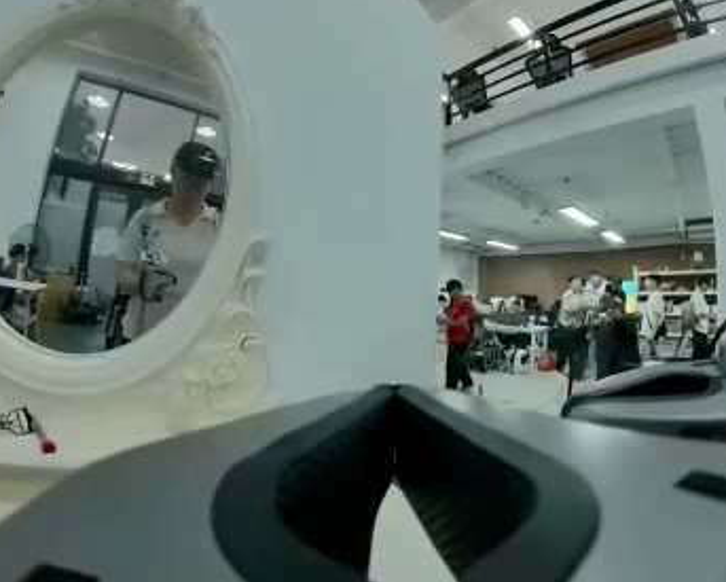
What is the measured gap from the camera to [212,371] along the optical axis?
444 mm

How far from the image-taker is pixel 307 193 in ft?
1.832

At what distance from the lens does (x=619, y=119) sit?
6.242 feet

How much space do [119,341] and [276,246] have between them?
0.275 meters

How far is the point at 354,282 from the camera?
656 mm

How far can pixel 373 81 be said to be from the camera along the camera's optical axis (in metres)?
0.616

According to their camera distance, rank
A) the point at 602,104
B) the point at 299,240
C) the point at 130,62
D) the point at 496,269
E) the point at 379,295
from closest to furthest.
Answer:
the point at 130,62
the point at 299,240
the point at 379,295
the point at 602,104
the point at 496,269

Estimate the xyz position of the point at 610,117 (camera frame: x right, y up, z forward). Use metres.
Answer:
(2.085, 1.377, 1.962)

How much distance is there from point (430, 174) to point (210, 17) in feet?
1.982

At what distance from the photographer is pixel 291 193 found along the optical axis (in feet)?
1.758

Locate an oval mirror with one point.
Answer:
[100,212]

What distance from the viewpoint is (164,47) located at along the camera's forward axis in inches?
13.46

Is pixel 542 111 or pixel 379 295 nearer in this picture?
pixel 379 295

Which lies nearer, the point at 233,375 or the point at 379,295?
the point at 233,375

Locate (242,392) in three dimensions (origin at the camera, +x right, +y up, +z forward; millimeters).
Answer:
(-182, -157, 478)

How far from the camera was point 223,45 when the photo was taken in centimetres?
38.4

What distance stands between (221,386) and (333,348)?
0.239 meters

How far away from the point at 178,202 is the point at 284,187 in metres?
0.180
